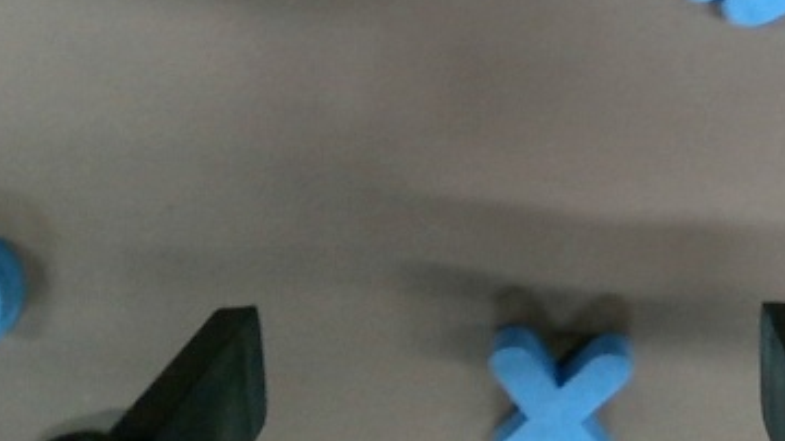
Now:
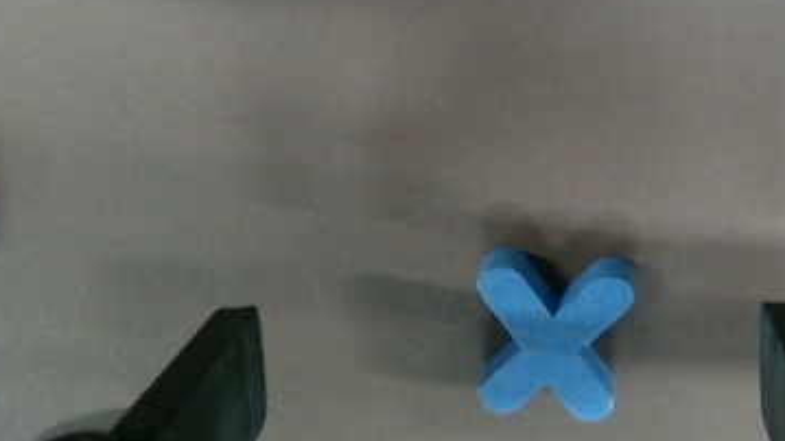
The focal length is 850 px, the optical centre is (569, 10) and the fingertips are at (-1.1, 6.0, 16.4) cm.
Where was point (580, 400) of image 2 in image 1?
out of view
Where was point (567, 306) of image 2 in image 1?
[570, 380]
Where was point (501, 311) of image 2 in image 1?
[511, 384]
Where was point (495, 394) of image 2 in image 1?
out of view
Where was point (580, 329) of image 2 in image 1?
[582, 400]
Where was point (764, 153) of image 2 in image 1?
[744, 239]
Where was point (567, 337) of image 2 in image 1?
[570, 408]
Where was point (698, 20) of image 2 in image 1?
[686, 125]
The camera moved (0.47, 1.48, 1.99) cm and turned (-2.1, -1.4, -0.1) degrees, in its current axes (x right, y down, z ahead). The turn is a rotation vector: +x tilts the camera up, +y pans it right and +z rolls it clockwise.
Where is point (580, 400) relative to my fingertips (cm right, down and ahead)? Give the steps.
In image 1: out of view, so can't triangulate
Depth by eye ≈ 15.8 cm
Right of the camera = (x − centre x) × depth / focal length = (580 − 569) × 15.8 / 850 = 0.2 cm
Down from the camera = (y − centre y) × depth / focal length = (400 − 10) × 15.8 / 850 = 7.2 cm
Offset = (right, down, depth) − fingertips = (0.2, 7.2, 15.8) − (-1.1, 6.0, 16.4) = (1.3, 1.2, -0.6) cm
Between the fingers? maybe
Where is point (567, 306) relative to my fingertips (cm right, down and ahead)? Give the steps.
In image 1: (570, 380)
Lens distortion: small
Without the rotation = (570, 380) rotated by (2.1, 1.4, 0.1) degrees = (590, 344)
Shift in y = 344 − 306 = 38 px
Pixels from centre = 344 − 10 = 334 px
Depth = (focal length × move down − pixels from centre × move ahead) / shift = (850 × 1.48 − 334 × 1.99) / 38 = (1258 − 664.66) / 38 = 593.34 / 38 = 15.6 cm
Right of the camera = (x − centre x) × depth / focal length = (567 − 569) × 15.6 / 850 = 0.0 cm
Down from the camera = (y − centre y) × depth / focal length = (306 − 10) × 15.6 / 850 = 5.4 cm
Offset = (right, down, depth) − fingertips = (0.0, 5.4, 15.6) − (-1.1, 6.0, 16.4) = (1.1, -0.6, -0.8) cm
Between the fingers? yes
